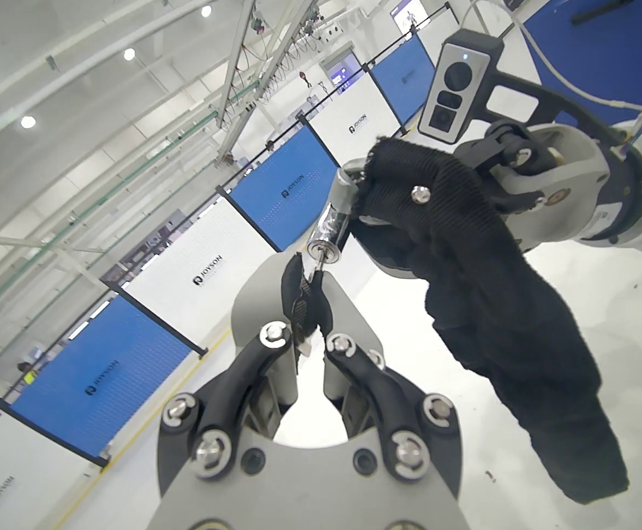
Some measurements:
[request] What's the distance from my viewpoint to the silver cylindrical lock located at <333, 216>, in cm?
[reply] 13.3 cm
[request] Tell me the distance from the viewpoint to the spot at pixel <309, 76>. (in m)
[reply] 5.479 m
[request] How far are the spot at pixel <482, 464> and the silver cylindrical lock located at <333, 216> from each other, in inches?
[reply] 11.8 in
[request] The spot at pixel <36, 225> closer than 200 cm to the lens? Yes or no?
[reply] No
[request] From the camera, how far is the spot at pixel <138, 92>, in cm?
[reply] 399.2 cm
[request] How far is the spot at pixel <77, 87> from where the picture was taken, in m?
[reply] 3.192 m
